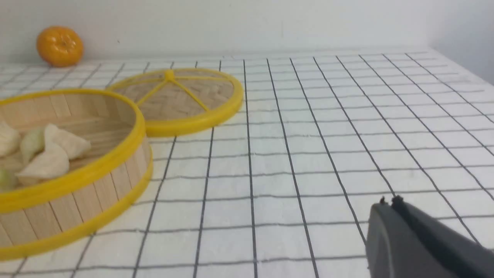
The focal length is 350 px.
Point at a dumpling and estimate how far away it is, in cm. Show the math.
Location: (72, 143)
Opposite edges: (44, 133), (84, 152)
Size in the image = sqrt((84 - 44)^2 + (152 - 133)^2) = 44 px
True size ≈ 4.8 cm
Depth = focal length * true size / size in the image = 350 * 4.8 / 44 = 38.2 cm
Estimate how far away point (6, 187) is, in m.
0.334
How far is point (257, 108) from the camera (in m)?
0.536
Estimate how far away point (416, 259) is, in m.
0.082
